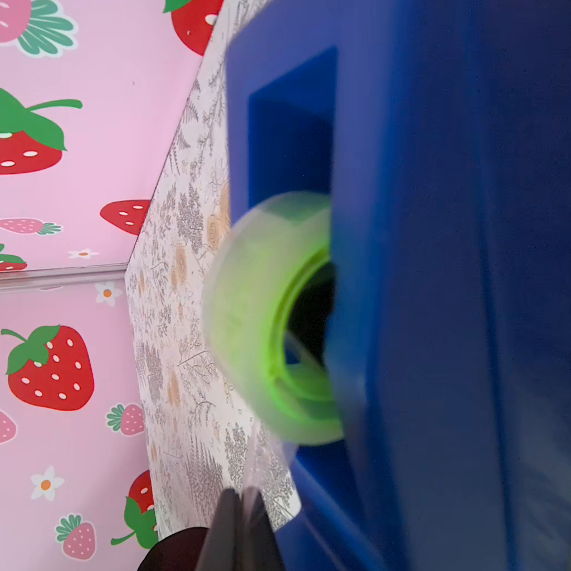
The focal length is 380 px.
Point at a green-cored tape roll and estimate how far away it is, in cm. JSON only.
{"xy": [264, 319], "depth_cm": 6.2}
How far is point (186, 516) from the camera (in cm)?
50.3
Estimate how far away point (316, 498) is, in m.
0.10
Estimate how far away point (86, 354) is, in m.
0.85
